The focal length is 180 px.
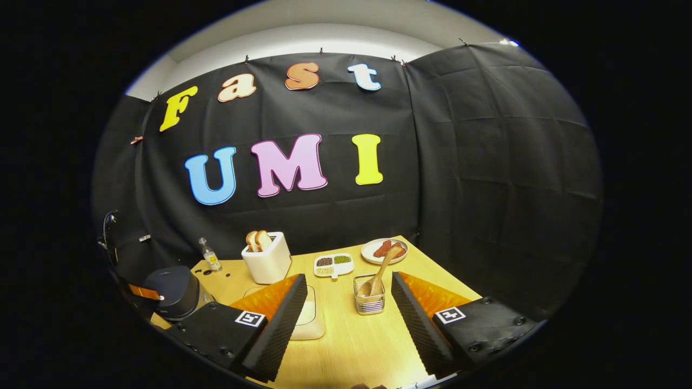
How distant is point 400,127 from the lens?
987 millimetres

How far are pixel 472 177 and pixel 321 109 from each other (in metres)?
0.925

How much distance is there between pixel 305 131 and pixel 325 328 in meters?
0.927

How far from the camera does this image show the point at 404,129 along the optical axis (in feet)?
3.271

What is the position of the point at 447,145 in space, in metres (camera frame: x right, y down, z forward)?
(0.595, -0.361, 0.875)

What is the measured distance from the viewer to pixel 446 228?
0.934 m

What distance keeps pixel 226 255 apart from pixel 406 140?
1337mm

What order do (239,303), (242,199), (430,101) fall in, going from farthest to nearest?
(430,101)
(242,199)
(239,303)

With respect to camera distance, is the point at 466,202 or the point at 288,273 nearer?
the point at 288,273

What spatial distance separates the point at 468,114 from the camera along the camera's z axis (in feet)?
2.288

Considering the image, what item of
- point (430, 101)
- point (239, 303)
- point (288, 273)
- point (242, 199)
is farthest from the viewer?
point (430, 101)

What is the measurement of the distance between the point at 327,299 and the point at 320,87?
44.92 inches

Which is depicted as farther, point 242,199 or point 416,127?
point 416,127

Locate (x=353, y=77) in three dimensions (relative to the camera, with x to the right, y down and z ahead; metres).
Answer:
(0.033, -0.882, 0.861)

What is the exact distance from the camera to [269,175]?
0.780 m

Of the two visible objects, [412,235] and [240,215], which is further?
[412,235]

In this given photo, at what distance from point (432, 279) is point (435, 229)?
61.5 cm

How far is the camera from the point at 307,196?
33.53 inches

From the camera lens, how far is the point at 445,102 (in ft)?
2.658

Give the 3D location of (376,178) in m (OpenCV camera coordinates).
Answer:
(0.159, -0.124, 0.958)

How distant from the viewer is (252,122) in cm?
71.5

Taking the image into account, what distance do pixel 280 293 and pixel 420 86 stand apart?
1.414 metres

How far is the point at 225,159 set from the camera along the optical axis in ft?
2.288
